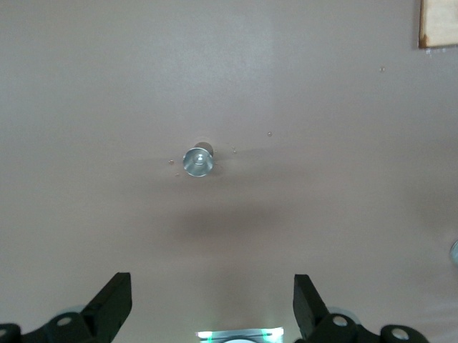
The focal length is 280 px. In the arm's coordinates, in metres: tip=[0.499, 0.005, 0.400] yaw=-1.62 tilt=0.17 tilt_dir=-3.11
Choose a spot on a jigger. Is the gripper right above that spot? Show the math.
Jigger: at (196, 160)
Going straight down, the gripper lands at: (223, 153)
Error right in the image ≈ -0.042 m
Error up in the image ≈ 0.011 m (measured in the arm's xy plane; from this camera angle, the point appears below the landing spot)
Image right, in the arm's axes = (cos(yaw), sin(yaw)) = (cos(-1.62), sin(-1.62)) = (-0.049, -0.999)
Image up, in the arm's axes = (-sin(yaw), cos(yaw)) = (0.999, -0.049)
Move = error right · image right + error up · image up = -0.042 · (-0.049, -0.999) + 0.011 · (0.999, -0.049) = (0.013, 0.041) m
New position = tip + move = (0.499, 0.005) + (0.013, 0.041) = (0.512, 0.046) m
Distance to move = √(0.013² + 0.041²) = 0.043 m
Lined up (within 0.02 m)? 0.043 ≥ 0.02, so no
